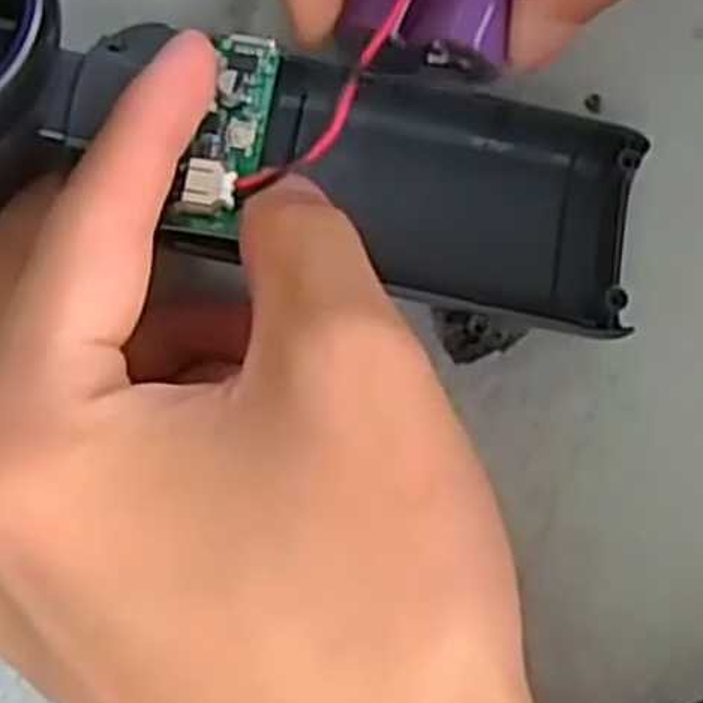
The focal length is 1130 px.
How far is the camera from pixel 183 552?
0.15 m

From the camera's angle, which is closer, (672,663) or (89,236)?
(89,236)

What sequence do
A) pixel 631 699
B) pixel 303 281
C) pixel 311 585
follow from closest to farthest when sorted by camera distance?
1. pixel 311 585
2. pixel 303 281
3. pixel 631 699

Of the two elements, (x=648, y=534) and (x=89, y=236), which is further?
(x=648, y=534)

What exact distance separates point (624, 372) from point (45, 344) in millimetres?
117

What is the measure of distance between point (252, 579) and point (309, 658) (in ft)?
0.04

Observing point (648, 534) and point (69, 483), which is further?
point (648, 534)

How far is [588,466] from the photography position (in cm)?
21.8

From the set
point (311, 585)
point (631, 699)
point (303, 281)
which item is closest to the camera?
point (311, 585)

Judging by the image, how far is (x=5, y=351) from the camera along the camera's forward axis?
15.3cm

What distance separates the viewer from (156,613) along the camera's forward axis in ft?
0.48

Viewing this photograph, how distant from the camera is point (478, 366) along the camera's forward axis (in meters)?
0.22

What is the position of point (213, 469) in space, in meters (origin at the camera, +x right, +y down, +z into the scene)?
(-0.018, 0.015, 0.148)

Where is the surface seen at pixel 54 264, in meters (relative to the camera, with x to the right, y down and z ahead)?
(-0.042, -0.012, 0.160)

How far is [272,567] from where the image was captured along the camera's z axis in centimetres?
14.5

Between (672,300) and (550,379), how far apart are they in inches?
1.16

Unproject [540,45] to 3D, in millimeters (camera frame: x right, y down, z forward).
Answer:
(35, -56, 203)

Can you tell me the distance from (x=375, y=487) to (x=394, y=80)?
0.09 meters

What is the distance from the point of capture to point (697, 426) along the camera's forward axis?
21.9 centimetres

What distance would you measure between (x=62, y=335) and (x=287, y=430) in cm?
3.4

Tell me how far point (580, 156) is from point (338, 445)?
9.9cm

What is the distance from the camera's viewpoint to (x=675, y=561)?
215mm

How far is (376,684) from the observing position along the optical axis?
145 millimetres
